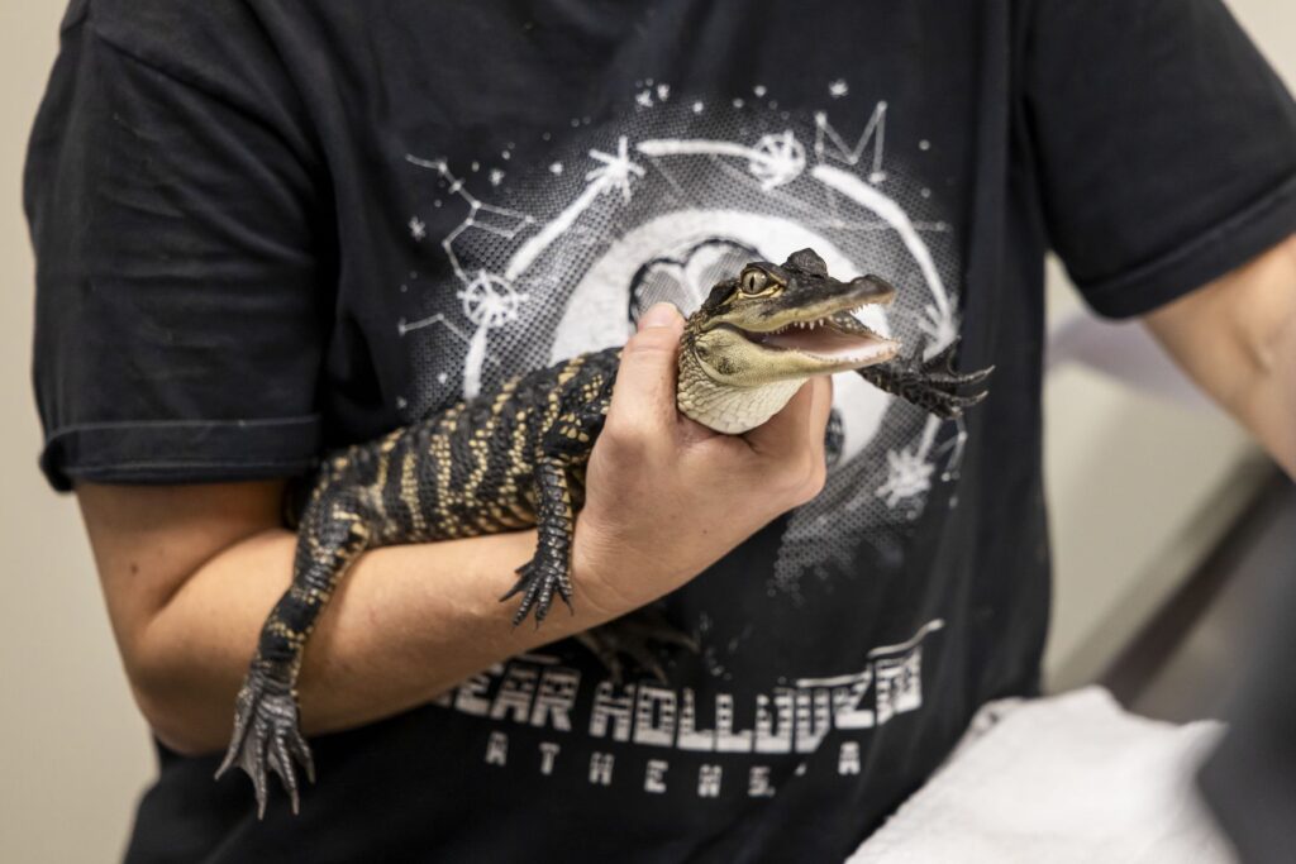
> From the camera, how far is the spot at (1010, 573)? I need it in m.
about 0.907 meters
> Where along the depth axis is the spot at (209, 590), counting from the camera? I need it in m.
about 0.789 meters
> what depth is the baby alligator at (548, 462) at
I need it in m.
about 0.754 meters
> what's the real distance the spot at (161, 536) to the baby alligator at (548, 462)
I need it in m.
about 0.173 meters
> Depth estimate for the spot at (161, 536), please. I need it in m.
about 0.780 meters
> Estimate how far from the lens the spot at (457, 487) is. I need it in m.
about 0.793 meters
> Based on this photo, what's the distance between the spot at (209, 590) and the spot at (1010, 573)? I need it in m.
about 0.389 meters
